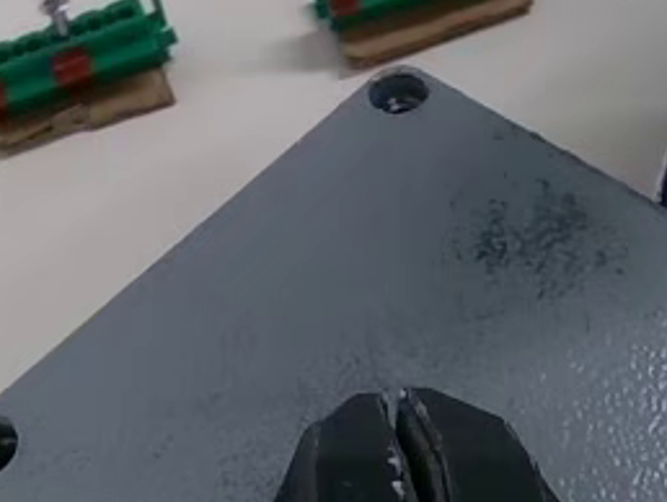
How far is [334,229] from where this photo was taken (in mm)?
127

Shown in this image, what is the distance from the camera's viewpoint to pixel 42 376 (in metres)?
0.119

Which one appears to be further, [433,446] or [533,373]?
[533,373]

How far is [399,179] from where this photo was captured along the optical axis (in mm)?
131

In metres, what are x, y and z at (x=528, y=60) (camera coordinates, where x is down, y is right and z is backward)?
(-0.041, 0.043, -0.230)

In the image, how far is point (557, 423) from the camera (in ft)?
0.347

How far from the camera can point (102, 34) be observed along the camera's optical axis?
0.224 meters

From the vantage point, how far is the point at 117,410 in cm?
11.5

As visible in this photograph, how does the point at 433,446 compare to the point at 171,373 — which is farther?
the point at 171,373

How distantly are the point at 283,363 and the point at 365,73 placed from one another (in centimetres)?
12.9

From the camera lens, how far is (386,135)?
136 mm

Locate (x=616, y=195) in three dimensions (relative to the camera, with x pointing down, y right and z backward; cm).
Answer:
(-0.6, 3.3, -12.3)

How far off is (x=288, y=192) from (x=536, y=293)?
3.5 cm

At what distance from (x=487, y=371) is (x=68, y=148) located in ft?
0.465

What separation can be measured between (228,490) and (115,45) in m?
0.144

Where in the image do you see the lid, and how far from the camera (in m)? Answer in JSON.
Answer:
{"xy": [502, 309], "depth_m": 0.116}

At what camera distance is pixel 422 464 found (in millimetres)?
88
